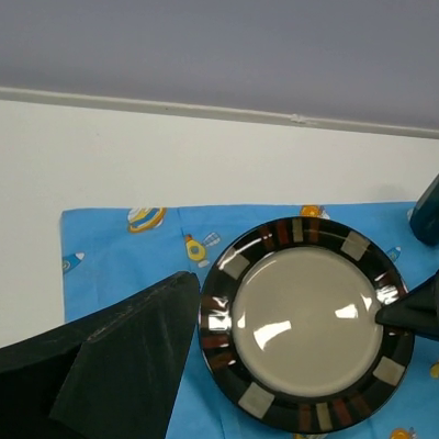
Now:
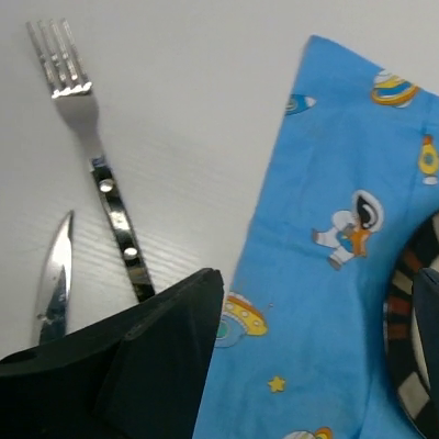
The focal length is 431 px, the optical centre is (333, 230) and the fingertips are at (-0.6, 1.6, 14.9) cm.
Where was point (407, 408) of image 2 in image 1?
[254, 414]
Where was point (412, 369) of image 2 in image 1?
[249, 381]
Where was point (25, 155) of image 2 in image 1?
out of view
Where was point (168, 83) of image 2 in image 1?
out of view
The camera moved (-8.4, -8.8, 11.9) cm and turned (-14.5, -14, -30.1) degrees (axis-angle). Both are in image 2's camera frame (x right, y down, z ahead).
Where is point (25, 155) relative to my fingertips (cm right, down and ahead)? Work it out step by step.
In image 1: out of view, so can't triangulate
Estimated depth: about 27.0 cm
Right of the camera: about -19.6 cm
Down from the camera: about -4.8 cm
From the fingertips = (right, down, depth) - fingertips = (-19.6, -4.8, 27.0) - (-0.6, 1.6, 14.9) = (-19.0, -6.4, 12.1) cm
Would closing now pinch that exact spot? no
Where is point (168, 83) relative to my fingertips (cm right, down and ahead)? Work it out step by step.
In image 1: out of view, so can't triangulate
Estimated depth: about 31.1 cm
Right of the camera = (x - centre x) * depth / focal length = (168 - 333) * 31.1 / 431 = -11.9 cm
Down from the camera = (y - centre y) * depth / focal length = (83 - 230) * 31.1 / 431 = -10.6 cm
From the fingertips = (right, down, depth) - fingertips = (-11.9, -10.6, 31.1) - (-0.6, 1.6, 14.9) = (-11.3, -12.2, 16.2) cm
Would closing now pinch that exact spot? no
